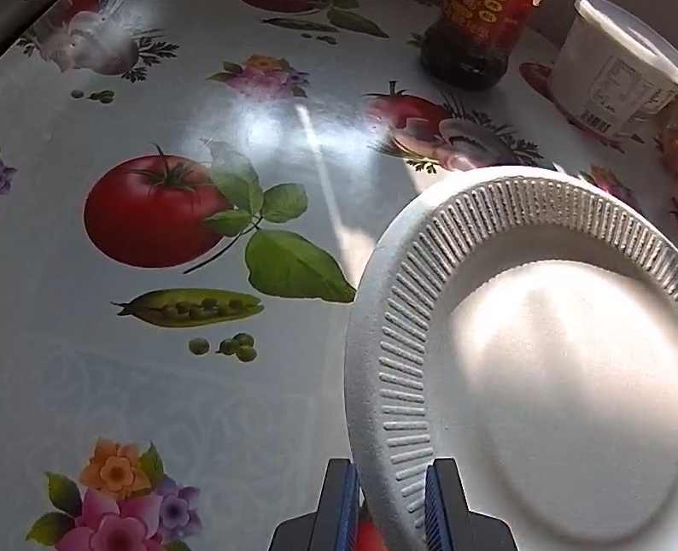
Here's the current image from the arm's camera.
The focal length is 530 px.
ok so point <4, 7> and point <109, 363>, which one is further away from the camera in this shot
Reply in plain English.
Answer:
Comparing how far point <4, 7> and point <109, 363> are from the camera, the farther is point <4, 7>.
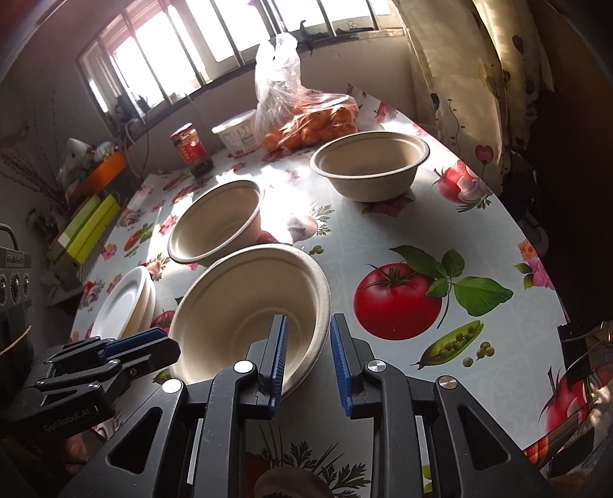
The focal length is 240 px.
ok so point <310, 230> and point <314, 316>, which one is further away from the camera in this shot
Reply in plain English.
Answer:
Comparing how far point <310, 230> and point <314, 316> are from the camera, the farther is point <310, 230>.
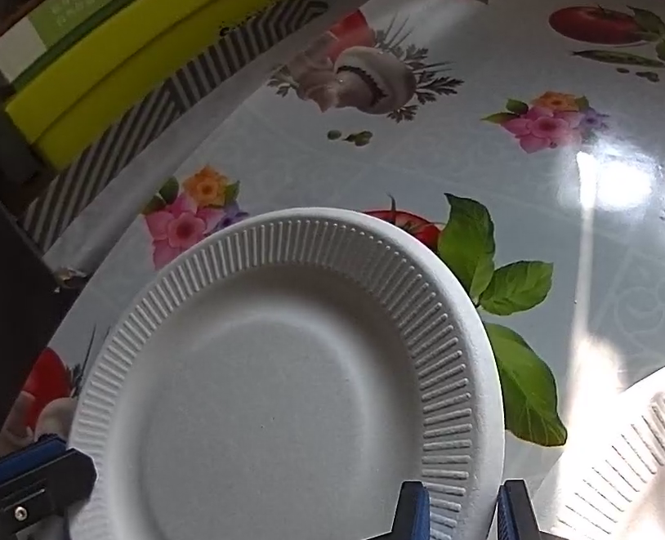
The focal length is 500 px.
ok so point <357, 319> and point <263, 12>, which one is further away from the camera in this shot
Reply in plain English.
Answer:
Comparing how far point <357, 319> and point <263, 12> are from the camera, the farther is point <263, 12>.
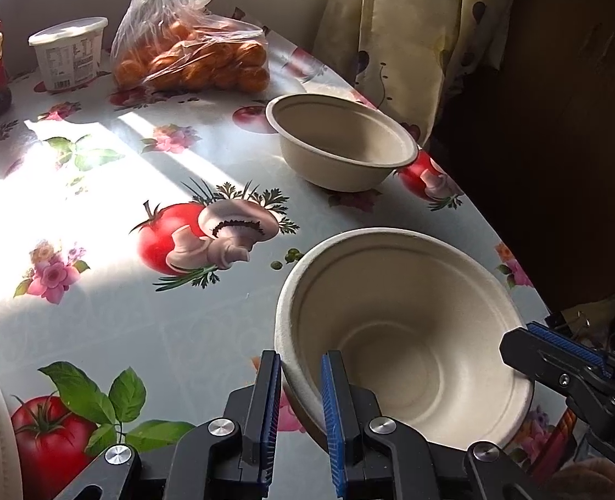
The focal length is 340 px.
ok so point <353, 209> and point <395, 115>, which one is further away from the camera in this shot
Reply in plain English.
Answer:
Comparing how far point <353, 209> and point <395, 115> are from the camera, the farther is point <395, 115>.
